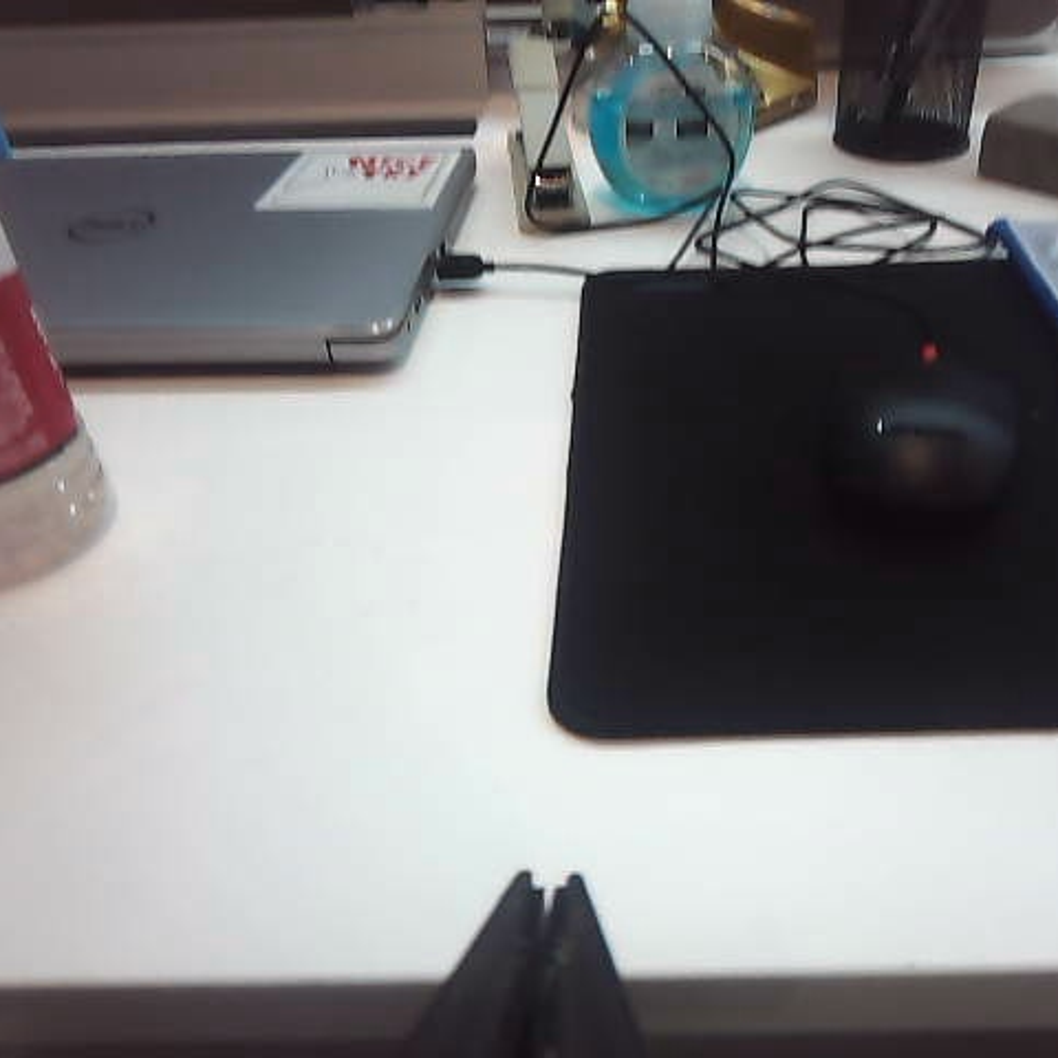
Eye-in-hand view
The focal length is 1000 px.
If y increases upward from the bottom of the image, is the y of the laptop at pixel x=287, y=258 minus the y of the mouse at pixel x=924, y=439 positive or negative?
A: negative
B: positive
B
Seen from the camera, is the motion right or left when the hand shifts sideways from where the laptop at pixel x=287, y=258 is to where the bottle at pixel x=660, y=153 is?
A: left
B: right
B
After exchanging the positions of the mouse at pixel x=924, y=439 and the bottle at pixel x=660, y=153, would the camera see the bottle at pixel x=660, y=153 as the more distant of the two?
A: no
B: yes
A
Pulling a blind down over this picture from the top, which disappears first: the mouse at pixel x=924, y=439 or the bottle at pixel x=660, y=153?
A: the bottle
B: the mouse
A
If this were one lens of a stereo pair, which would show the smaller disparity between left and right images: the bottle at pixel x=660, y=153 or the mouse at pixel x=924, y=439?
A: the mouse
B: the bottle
B
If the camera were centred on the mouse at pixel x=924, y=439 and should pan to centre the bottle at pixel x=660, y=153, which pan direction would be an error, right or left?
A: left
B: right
B
